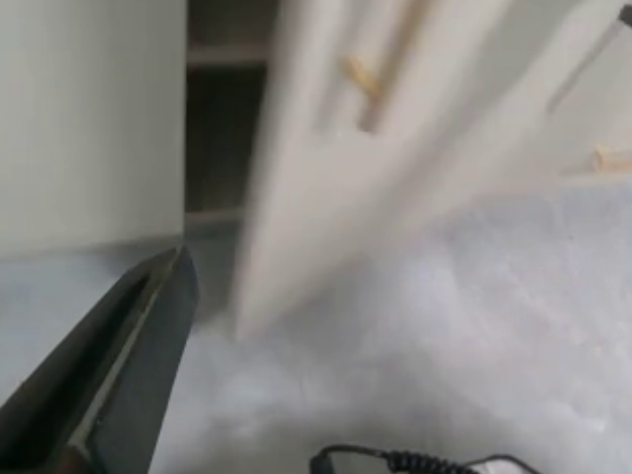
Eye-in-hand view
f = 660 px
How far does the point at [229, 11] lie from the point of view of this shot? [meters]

0.537 meters

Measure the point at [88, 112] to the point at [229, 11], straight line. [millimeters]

142 millimeters

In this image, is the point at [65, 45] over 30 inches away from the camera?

Nope

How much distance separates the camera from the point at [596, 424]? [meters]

0.936 meters

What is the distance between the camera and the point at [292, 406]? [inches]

33.9 inches

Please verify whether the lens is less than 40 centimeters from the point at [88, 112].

Nope

